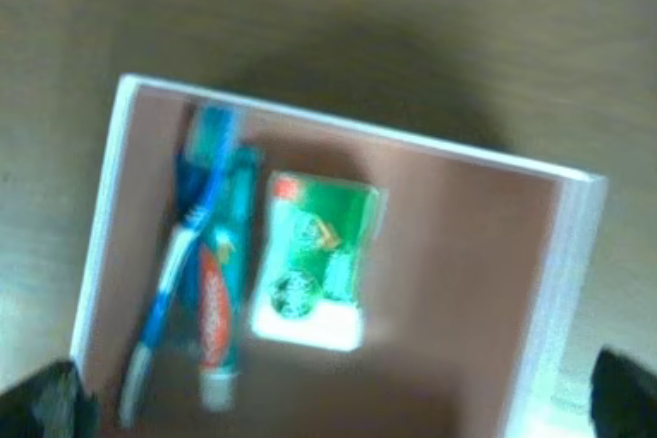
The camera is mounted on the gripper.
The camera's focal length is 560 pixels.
> Which way, left or right in the camera view, would the blue toothbrush located at (215, 119) need to slide to close the horizontal gap with the green soap pack located at (323, 208)?
Right
> Suppose someone exchanges the positions of the blue toothbrush located at (215, 119) and the green soap pack located at (323, 208); where would the blue toothbrush located at (215, 119) sit relative to the green soap pack located at (323, 208) in the photo, left or right?
Right
